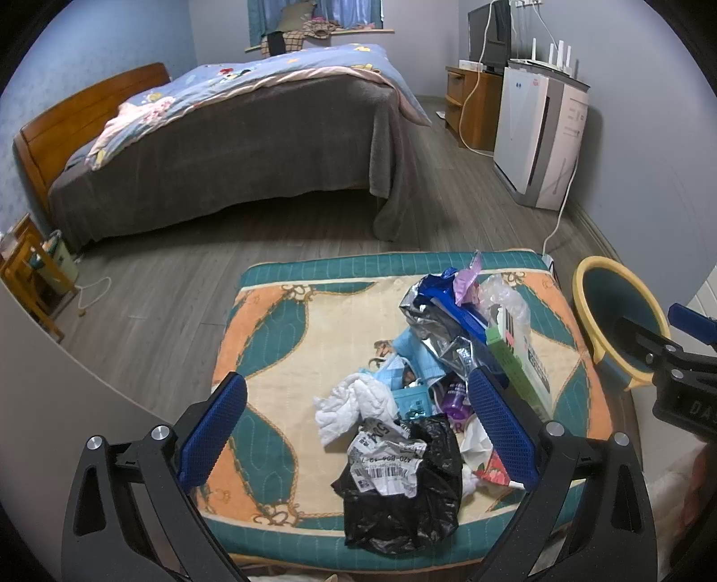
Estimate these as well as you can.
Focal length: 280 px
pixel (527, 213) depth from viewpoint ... 36.5in
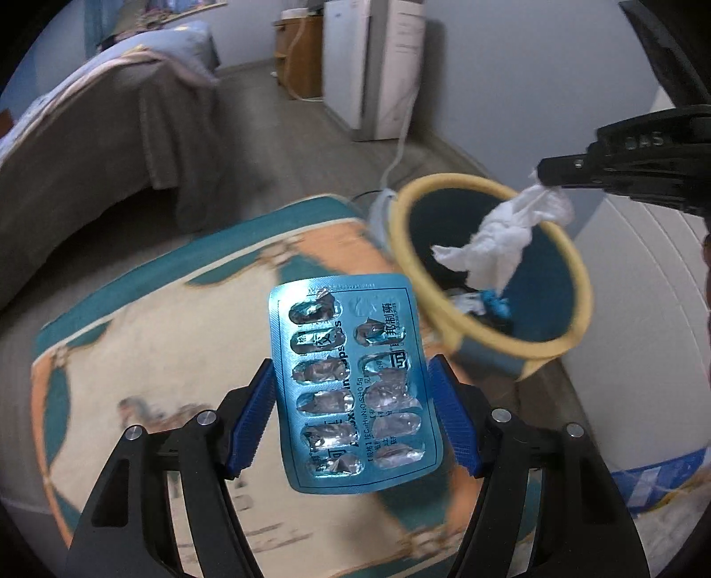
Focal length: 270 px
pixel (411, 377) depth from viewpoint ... 4.4in
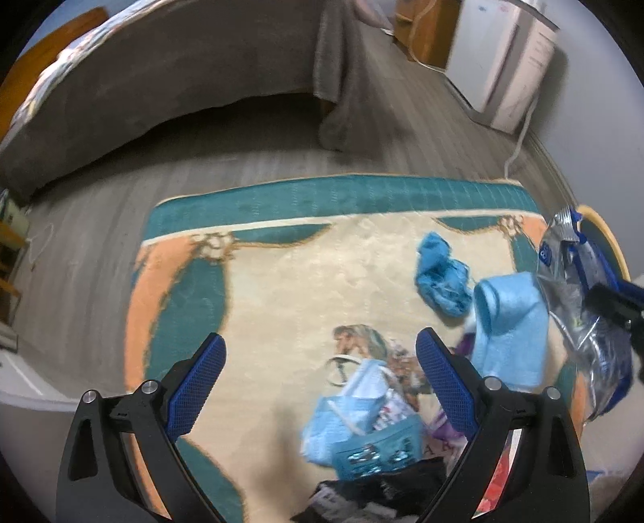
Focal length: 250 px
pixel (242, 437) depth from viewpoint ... 6.2in
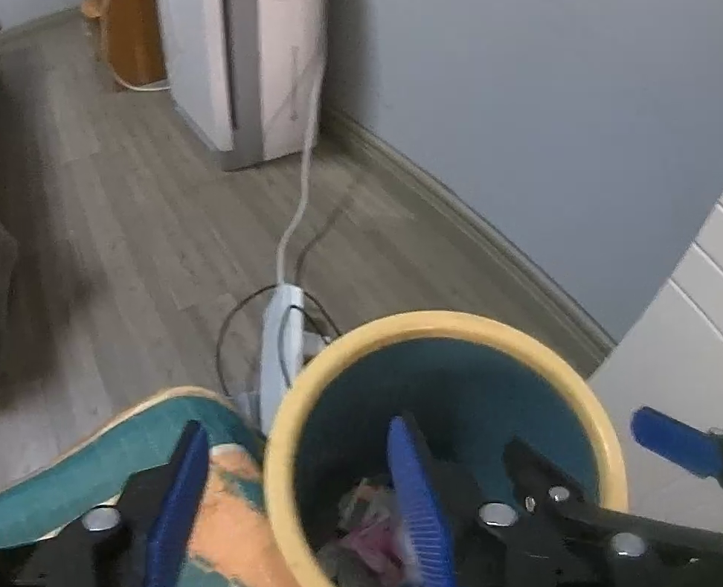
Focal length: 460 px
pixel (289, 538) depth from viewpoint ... 9.1in
